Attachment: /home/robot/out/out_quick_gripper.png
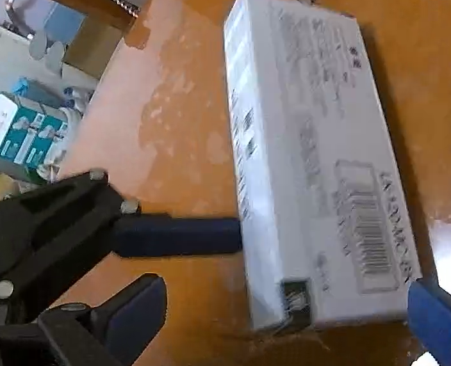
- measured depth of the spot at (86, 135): 42 centimeters
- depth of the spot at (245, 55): 18 centimeters
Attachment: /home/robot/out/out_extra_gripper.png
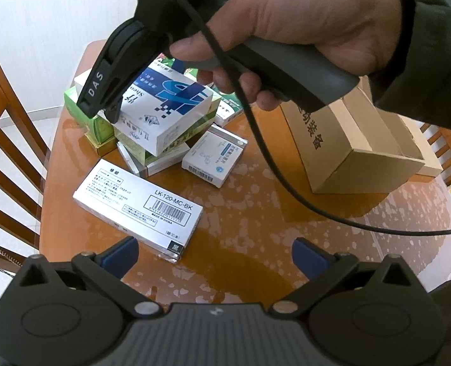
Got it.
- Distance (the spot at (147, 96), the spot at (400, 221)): 47 centimeters
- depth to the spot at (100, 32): 88 centimeters
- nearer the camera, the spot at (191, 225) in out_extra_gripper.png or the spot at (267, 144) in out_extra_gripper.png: the spot at (191, 225) in out_extra_gripper.png
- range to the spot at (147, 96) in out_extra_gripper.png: 23 centimeters
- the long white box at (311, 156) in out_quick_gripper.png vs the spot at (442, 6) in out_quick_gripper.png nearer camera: the long white box at (311, 156) in out_quick_gripper.png
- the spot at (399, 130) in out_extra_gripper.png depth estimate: 39 centimeters
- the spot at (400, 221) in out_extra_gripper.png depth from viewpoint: 36 centimeters
